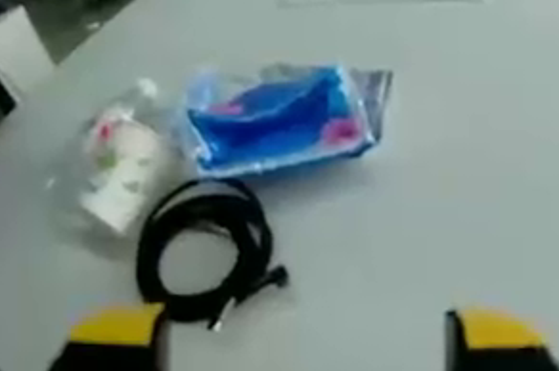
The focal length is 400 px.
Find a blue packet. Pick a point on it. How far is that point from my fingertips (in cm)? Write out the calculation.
Where the fingertips would meet: pixel (332, 306), depth ≈ 12.8 cm
Blue packet: pixel (282, 117), depth ≈ 30.5 cm
Forward = object depth - fingertip depth = 30.5 - 12.8 = 17.7 cm
Right of the fingertips ≈ -2.4 cm
Down from the fingertips ≈ -7.4 cm
Total distance = √(forward² + right² + down²) = √(17.7² + (-2.4)² + (-7.4)²) = 19.3 cm
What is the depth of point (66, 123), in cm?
48.4
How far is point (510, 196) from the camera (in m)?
0.245
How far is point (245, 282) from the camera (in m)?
0.235
